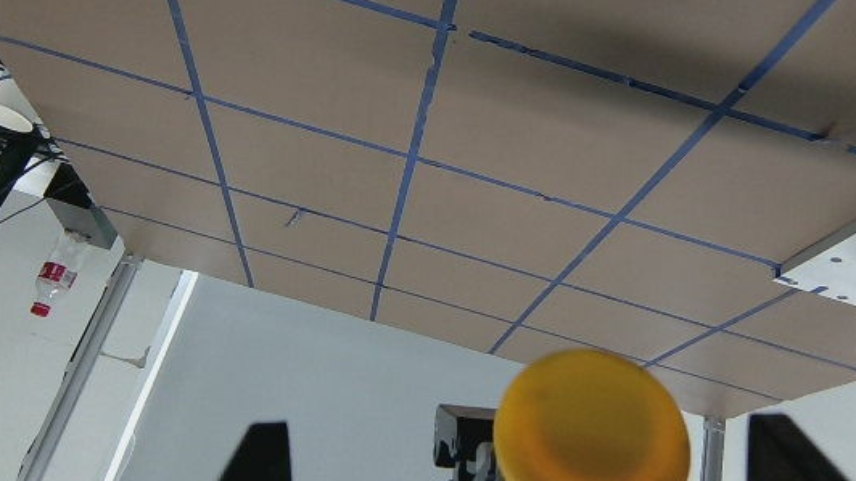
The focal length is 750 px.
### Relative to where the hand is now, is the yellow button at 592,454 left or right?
right

